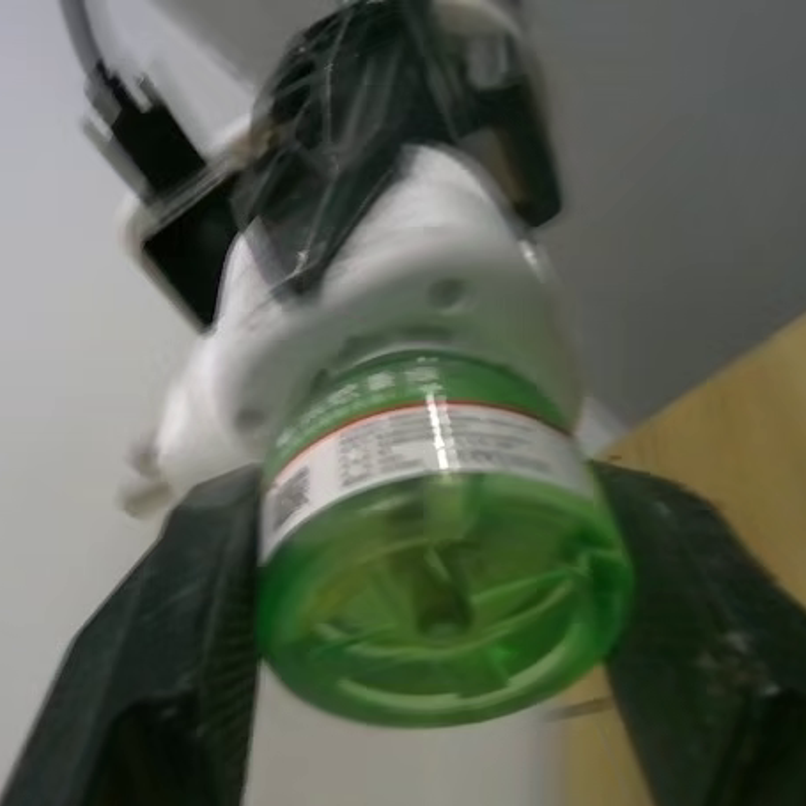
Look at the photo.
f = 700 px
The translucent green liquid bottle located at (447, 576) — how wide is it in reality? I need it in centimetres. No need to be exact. I'd put it at 4 centimetres.
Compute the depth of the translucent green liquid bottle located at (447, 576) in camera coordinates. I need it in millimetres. About 74 millimetres from the camera.
